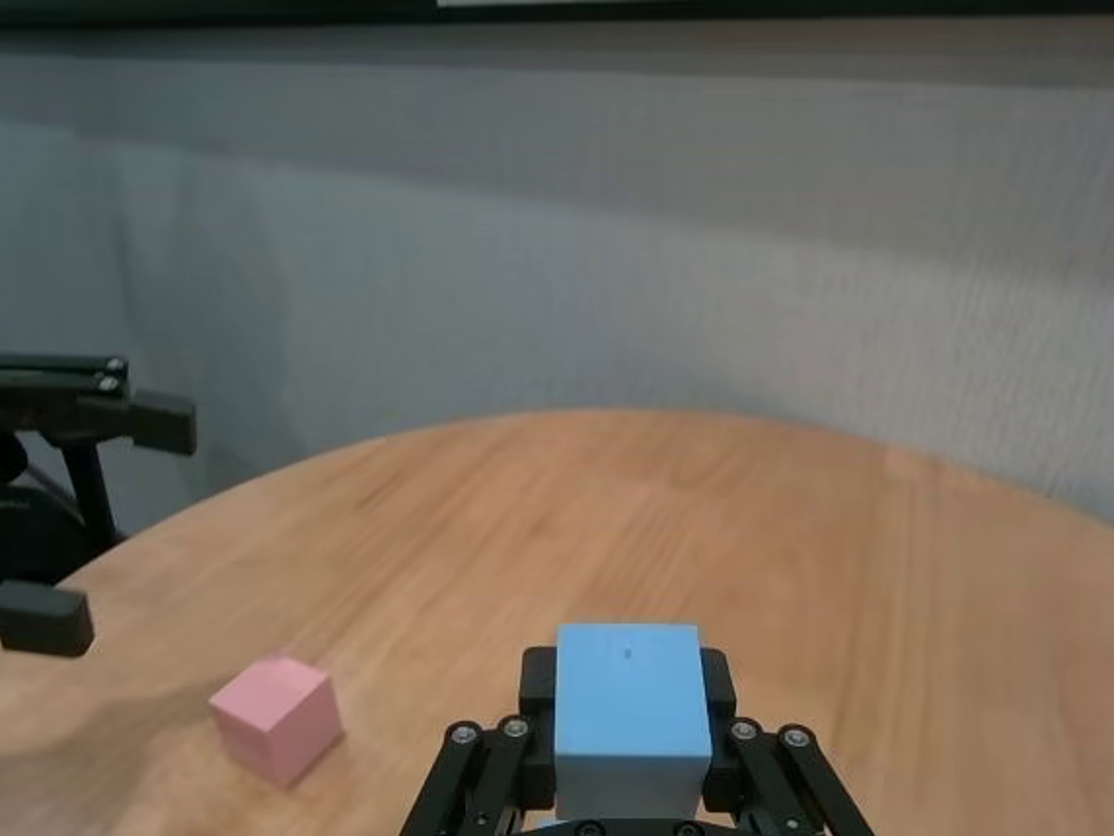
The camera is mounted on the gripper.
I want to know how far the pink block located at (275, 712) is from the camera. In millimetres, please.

Estimated at 265 millimetres.

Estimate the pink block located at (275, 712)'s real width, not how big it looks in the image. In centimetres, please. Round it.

Something like 4 centimetres.

